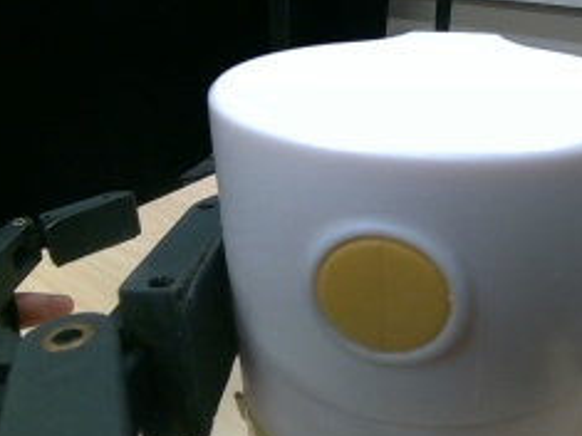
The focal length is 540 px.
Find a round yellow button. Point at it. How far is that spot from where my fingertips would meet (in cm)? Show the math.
Where the fingertips would meet: at (407, 222), depth ≈ 11.2 cm
Round yellow button: at (382, 293), depth ≈ 4.8 cm
Ahead = object depth - fingertip depth = 4.8 - 11.2 = -6.4 cm
Right of the fingertips ≈ -0.7 cm
Down from the fingertips ≈ 0.3 cm
Straight-line distance = √(ahead² + right² + down²) = √((-6.4)² + (-0.7)² + 0.3²) = 6.4 cm
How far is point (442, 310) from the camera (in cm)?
4.8
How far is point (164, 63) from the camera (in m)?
1.344
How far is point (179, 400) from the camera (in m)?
0.067
